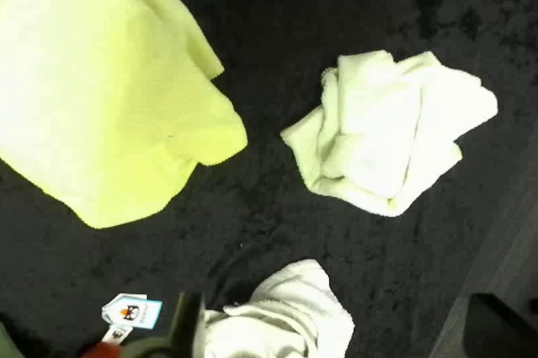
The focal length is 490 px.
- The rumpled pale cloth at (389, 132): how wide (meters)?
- 0.130 m
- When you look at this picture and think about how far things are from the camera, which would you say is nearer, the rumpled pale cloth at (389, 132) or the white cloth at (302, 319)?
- The rumpled pale cloth
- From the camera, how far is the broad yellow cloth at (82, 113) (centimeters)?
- 34.4 cm
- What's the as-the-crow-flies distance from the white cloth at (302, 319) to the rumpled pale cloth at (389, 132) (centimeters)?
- 18.7 cm
